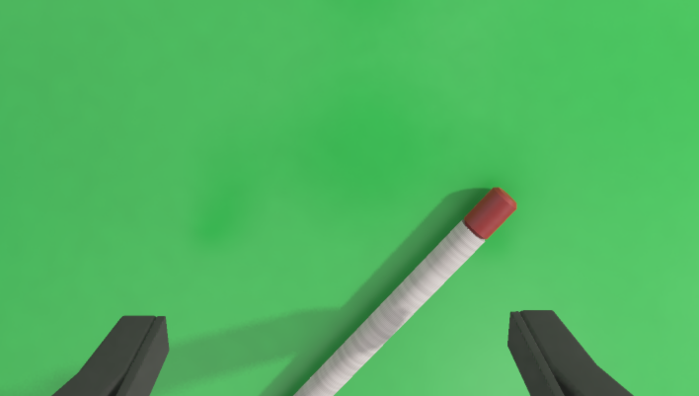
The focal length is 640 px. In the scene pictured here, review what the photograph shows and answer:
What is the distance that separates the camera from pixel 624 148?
17.6cm

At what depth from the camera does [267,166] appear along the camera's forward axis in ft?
0.60

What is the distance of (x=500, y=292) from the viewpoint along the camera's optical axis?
0.19 m

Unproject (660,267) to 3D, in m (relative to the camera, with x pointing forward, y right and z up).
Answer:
(0.187, 0.090, -0.020)

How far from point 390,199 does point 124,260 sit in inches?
3.20

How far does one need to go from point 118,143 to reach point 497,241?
111 mm

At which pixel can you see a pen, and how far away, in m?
[398, 307], 0.185 m

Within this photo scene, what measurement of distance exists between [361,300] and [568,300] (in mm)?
61

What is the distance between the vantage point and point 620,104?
0.17 meters

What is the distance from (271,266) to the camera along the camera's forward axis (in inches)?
7.53

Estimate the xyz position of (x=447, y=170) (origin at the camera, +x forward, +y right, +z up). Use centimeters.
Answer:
(18.0, 2.7, 0.8)

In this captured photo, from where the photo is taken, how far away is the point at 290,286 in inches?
7.61

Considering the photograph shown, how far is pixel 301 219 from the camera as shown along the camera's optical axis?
0.19 meters

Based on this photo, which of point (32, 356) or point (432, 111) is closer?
point (432, 111)

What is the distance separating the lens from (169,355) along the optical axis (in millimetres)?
202

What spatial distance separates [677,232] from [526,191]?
4.5cm
